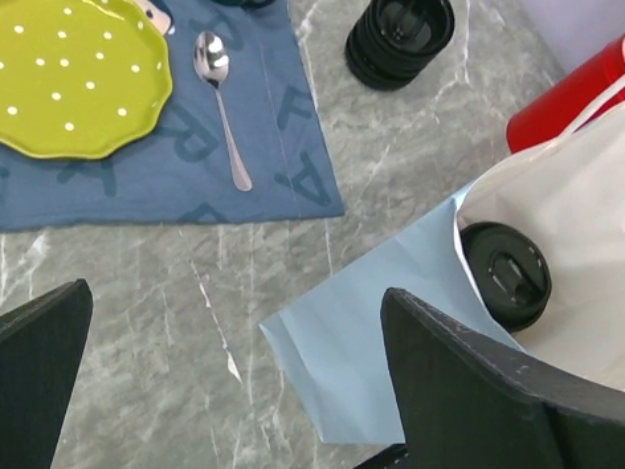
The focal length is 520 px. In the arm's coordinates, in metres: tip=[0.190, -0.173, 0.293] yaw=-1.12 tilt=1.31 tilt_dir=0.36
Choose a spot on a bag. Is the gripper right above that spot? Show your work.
Bag: at (350, 326)
Spot straight below the gripper: (129, 398)
Gap right in the image ≈ 0.113 m
Gap up in the image ≈ 0.034 m
Image right, in the arm's axes = (cos(yaw), sin(yaw)) = (cos(-1.12), sin(-1.12)) = (0.436, -0.900)
Image up, in the arm's axes = (-sin(yaw), cos(yaw)) = (0.900, 0.436)
Move = gap right × image right + gap up × image up = 0.113 × (0.436, -0.900) + 0.034 × (0.900, 0.436) = (0.080, -0.087) m
Goal = tip + move = (0.190, -0.173) + (0.080, -0.087) = (0.270, -0.260) m
Distance to move = √(0.080² + (-0.087)²) = 0.118 m
Lined up (within 0.02 m)? 0.118 ≥ 0.02, so no
